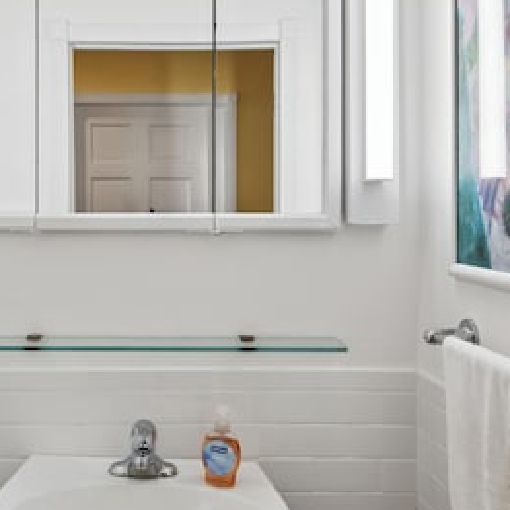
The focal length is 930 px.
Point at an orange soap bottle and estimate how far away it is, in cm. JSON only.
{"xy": [220, 452], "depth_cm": 163.7}
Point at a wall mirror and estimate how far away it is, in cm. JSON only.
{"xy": [125, 61], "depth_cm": 175.7}
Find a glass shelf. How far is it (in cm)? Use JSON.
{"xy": [131, 343], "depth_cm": 168.7}
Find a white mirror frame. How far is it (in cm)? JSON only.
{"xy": [168, 37], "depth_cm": 176.0}
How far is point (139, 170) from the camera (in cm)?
175.8
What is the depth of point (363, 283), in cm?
176.9
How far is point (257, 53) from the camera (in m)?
1.755
